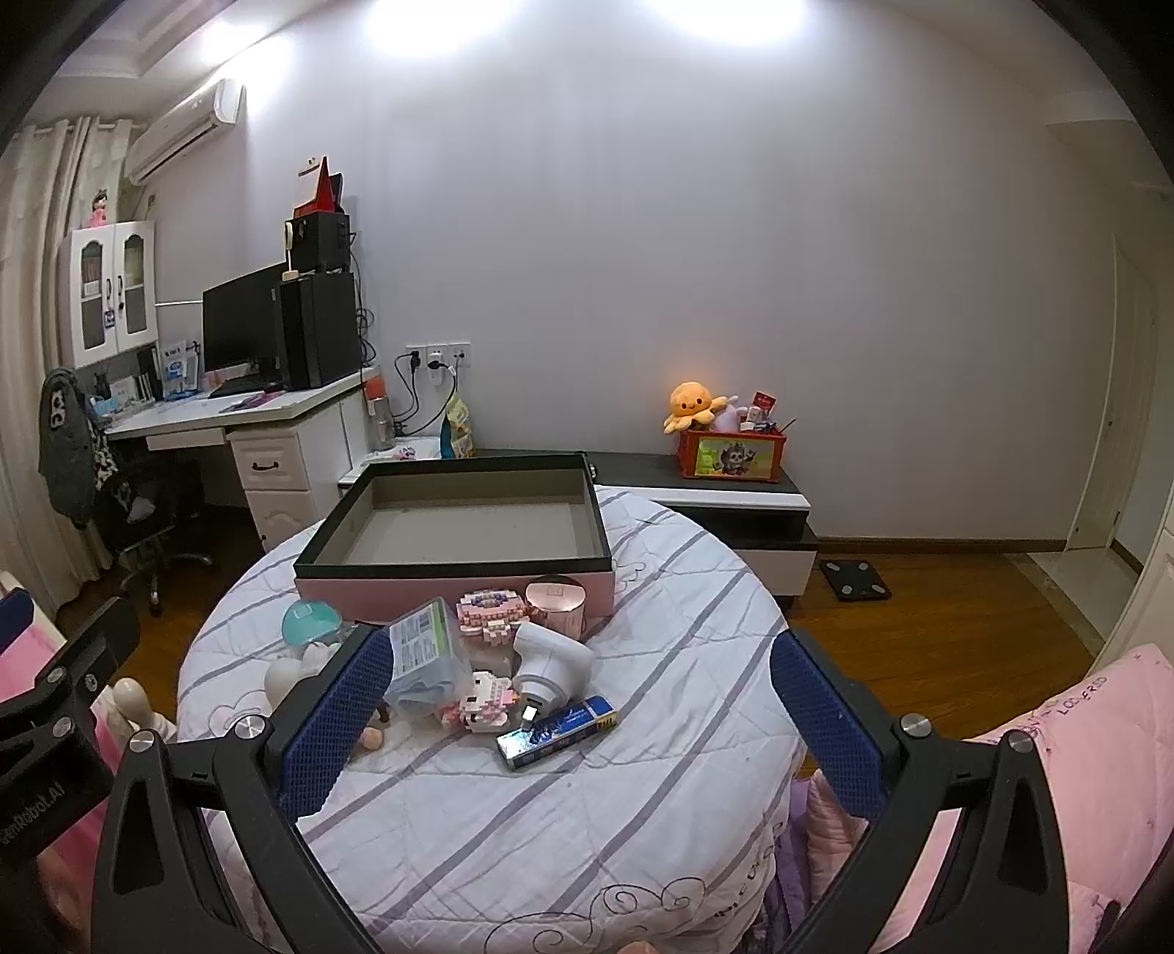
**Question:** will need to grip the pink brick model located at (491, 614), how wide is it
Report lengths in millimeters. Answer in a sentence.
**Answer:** A grasp on the pink brick model located at (491, 614) requires a jaw opening of about 51 mm.

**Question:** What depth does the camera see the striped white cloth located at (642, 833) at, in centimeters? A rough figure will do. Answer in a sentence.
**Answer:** From the lens, the striped white cloth located at (642, 833) is about 20 cm away.

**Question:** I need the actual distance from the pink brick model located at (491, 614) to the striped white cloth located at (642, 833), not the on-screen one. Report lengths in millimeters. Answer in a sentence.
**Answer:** The distance from the pink brick model located at (491, 614) to the striped white cloth located at (642, 833) is 180 mm.

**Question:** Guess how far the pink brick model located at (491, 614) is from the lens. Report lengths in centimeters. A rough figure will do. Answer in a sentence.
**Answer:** The pink brick model located at (491, 614) has a depth from the camera of 31 cm.

